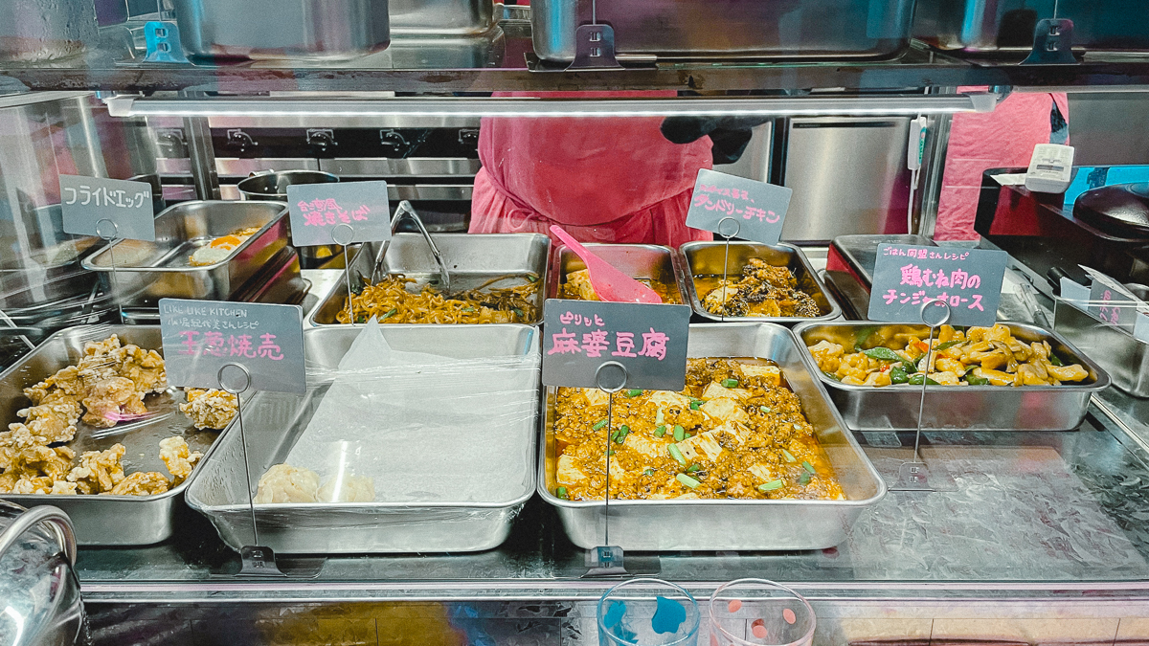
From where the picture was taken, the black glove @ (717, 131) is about 1.64 metres away.
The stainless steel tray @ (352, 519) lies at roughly 0.92 metres from the camera.
